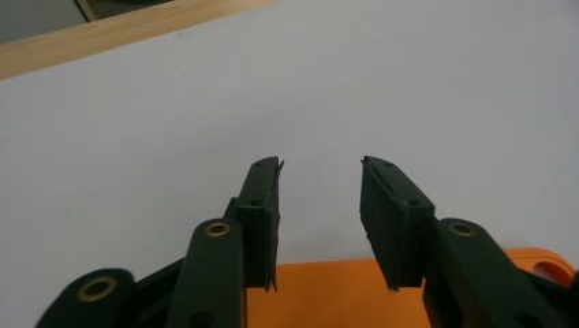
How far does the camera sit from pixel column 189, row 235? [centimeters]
approx. 15.4 cm
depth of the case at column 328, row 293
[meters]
approx. 0.137 m
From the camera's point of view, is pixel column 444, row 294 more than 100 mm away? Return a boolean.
false
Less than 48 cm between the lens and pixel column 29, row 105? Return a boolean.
true
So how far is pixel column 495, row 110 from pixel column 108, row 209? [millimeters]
approx. 255 mm
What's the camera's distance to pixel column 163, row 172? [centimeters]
approx. 17.7 cm
